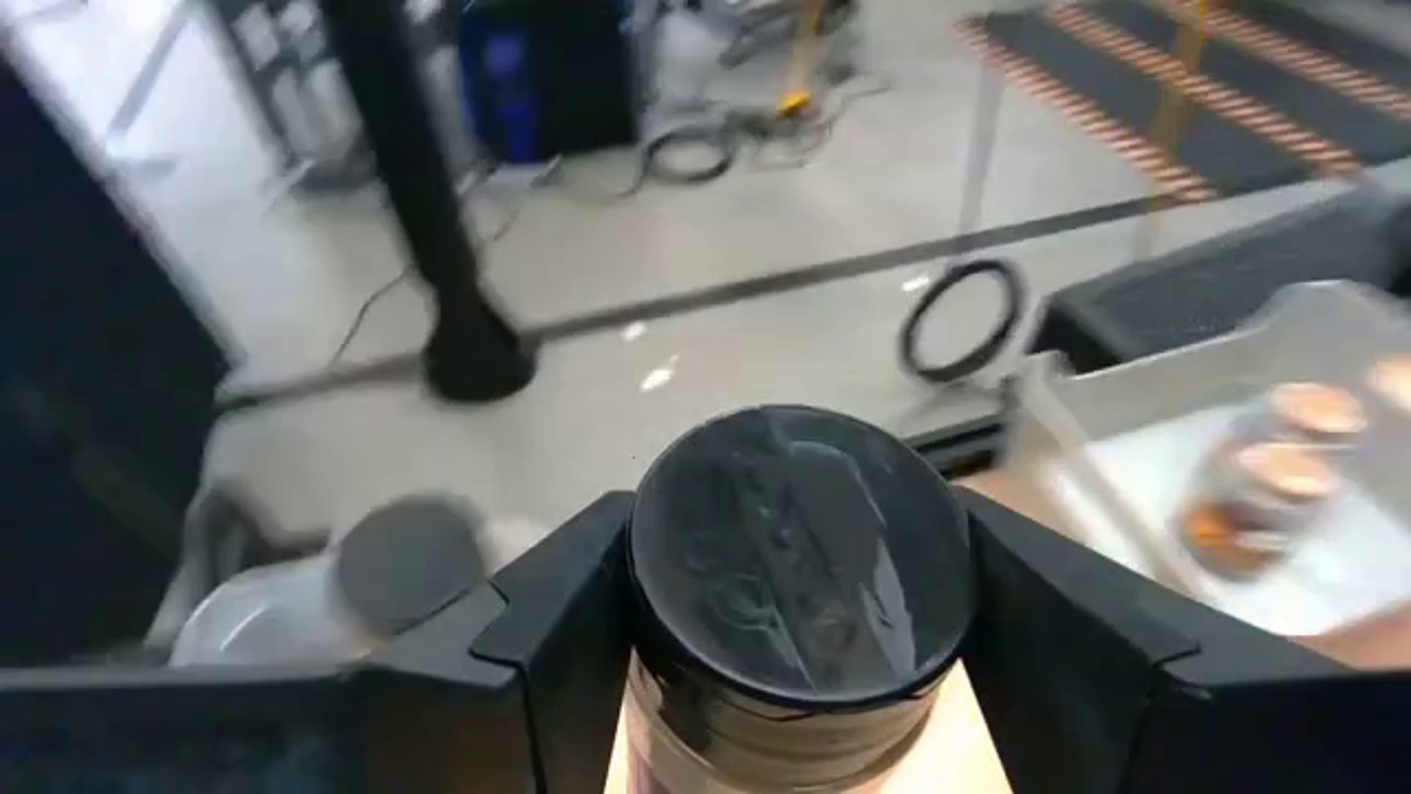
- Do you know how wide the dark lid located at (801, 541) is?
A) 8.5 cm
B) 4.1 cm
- B
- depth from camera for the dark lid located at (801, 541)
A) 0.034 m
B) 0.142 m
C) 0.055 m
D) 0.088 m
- D
